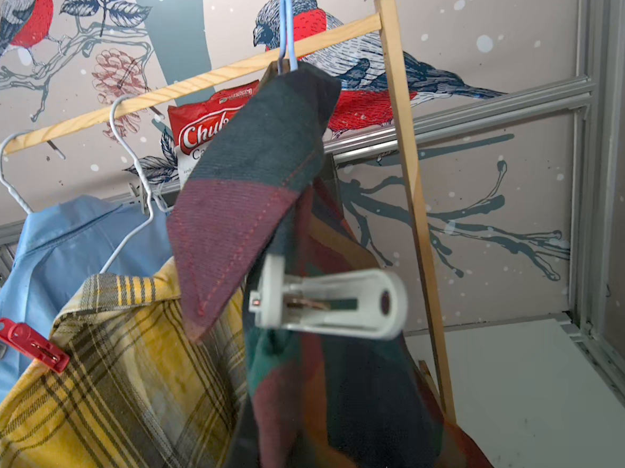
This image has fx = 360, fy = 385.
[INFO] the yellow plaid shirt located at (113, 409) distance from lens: 269 millimetres
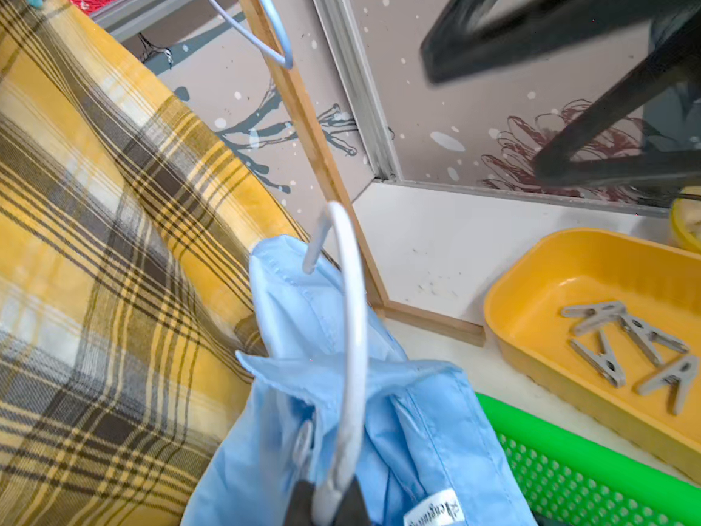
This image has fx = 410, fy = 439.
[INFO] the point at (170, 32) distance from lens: 543 millimetres
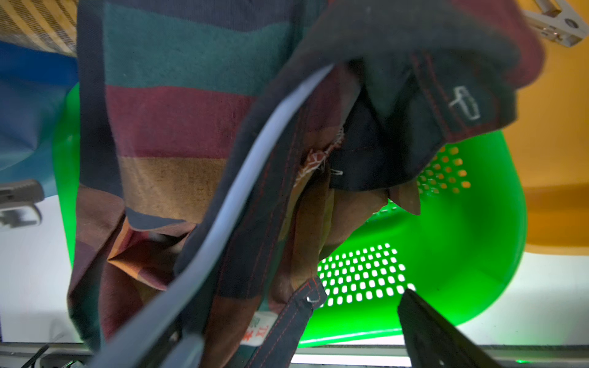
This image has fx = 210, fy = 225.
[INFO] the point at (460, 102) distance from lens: 74 millimetres
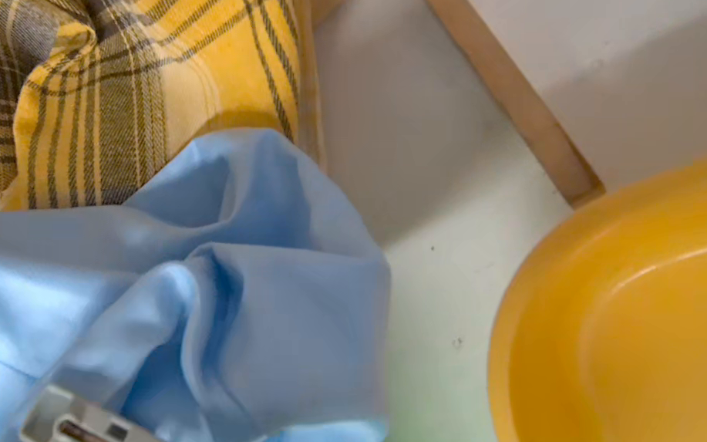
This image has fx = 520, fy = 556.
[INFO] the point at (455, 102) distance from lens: 225 millimetres
